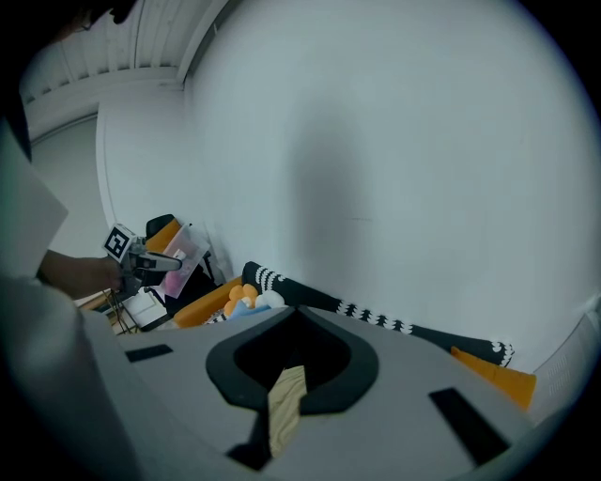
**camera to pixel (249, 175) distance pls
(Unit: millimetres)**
approx. 729 mm

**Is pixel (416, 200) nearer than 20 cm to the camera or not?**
no

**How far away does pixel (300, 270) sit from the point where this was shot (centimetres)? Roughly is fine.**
approx. 72 cm

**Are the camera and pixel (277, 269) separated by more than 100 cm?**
no

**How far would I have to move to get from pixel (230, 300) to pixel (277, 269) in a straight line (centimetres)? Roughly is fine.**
approx. 50 cm

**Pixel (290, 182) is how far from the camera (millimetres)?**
approx. 563 mm

